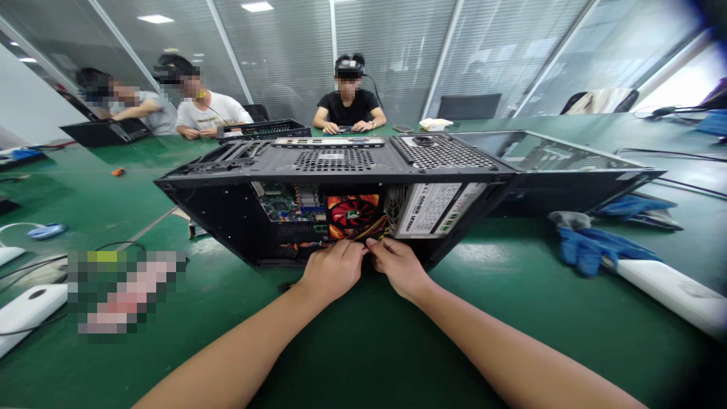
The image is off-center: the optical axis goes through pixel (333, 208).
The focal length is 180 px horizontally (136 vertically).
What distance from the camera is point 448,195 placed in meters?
0.188

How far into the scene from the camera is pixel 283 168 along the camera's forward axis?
0.594 feet

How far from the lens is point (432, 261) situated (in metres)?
0.306

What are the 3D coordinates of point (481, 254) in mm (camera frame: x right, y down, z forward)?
(301, 125, 363)

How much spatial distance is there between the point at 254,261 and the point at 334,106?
150.3cm

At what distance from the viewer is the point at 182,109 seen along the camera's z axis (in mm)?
1348

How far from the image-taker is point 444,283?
0.318m

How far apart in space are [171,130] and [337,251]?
7.672ft

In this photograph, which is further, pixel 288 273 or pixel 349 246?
pixel 288 273

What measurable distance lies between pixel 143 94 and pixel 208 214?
7.207ft

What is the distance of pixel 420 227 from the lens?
23.8 centimetres

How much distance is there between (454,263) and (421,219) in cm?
21.7

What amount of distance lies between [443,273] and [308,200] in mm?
311

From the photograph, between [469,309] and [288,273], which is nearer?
[469,309]

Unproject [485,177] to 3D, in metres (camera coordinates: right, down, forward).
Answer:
(0.138, -0.037, 0.162)

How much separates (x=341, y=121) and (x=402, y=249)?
1494mm

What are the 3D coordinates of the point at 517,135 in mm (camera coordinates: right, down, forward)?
(614, -322, 591)

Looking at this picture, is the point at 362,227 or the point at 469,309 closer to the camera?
the point at 469,309

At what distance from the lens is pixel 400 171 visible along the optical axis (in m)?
0.172

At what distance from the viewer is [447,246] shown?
26.2cm

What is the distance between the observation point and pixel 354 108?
52.59 inches
